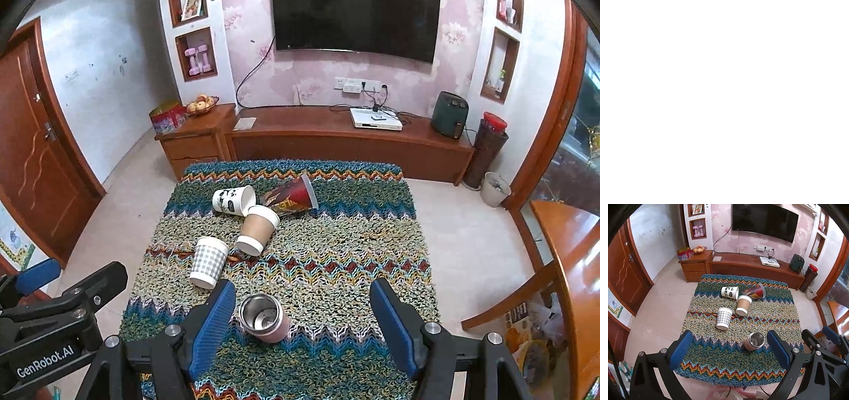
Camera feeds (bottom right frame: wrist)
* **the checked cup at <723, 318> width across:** 59 millimeters
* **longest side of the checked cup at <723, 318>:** 101 millimeters
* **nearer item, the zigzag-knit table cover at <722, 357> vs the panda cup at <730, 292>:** the zigzag-knit table cover
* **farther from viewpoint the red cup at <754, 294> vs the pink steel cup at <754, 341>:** the red cup
